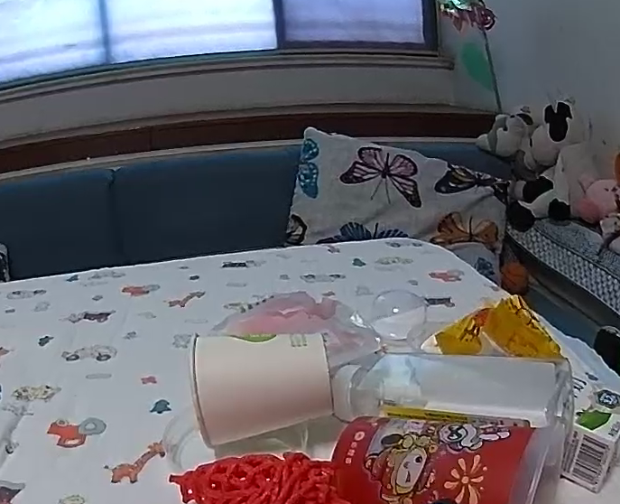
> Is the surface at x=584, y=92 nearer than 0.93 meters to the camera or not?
No
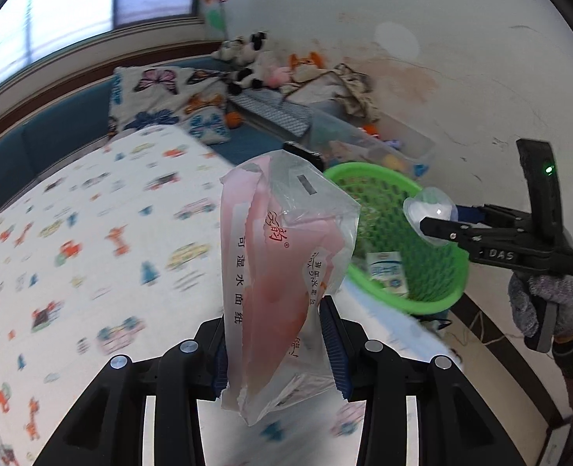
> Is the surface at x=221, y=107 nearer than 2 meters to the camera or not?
Yes
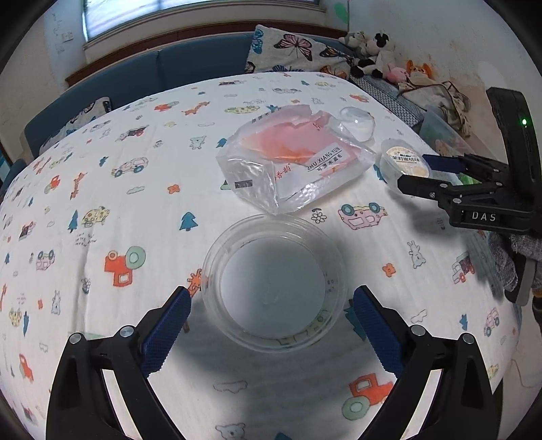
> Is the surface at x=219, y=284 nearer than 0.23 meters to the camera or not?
Yes
